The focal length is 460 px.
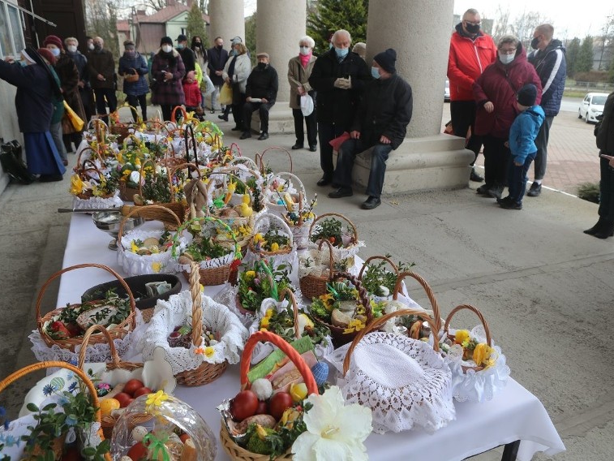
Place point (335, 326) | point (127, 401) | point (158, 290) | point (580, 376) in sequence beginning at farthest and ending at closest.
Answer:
1. point (580, 376)
2. point (158, 290)
3. point (335, 326)
4. point (127, 401)

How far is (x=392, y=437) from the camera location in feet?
4.38

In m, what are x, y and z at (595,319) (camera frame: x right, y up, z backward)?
(1.99, -0.61, -3.13)

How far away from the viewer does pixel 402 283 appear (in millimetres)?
2110

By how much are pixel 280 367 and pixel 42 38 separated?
11.9 metres

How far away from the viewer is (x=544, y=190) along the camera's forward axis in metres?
5.98

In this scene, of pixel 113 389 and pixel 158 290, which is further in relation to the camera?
pixel 158 290

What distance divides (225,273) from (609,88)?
21576mm

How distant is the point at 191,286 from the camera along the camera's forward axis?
60.9 inches

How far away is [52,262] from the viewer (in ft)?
12.7

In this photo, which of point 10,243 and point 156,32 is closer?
point 10,243

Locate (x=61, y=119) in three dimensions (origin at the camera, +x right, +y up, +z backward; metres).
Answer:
(-3.51, 1.58, -6.59)

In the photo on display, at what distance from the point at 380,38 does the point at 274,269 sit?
4217 mm

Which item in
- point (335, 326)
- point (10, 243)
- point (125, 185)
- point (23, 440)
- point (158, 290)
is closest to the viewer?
point (23, 440)

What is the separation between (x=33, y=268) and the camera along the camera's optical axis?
380cm

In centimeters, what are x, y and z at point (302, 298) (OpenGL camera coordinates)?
(-2, -31, -207)

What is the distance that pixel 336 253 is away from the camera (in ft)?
7.34

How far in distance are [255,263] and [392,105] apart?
11.7ft

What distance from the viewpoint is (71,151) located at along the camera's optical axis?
26.1 ft

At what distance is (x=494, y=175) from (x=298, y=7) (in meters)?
5.40

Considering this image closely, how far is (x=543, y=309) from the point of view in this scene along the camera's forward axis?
10.6 ft

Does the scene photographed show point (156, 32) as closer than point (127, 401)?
No

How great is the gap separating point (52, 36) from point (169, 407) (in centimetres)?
752
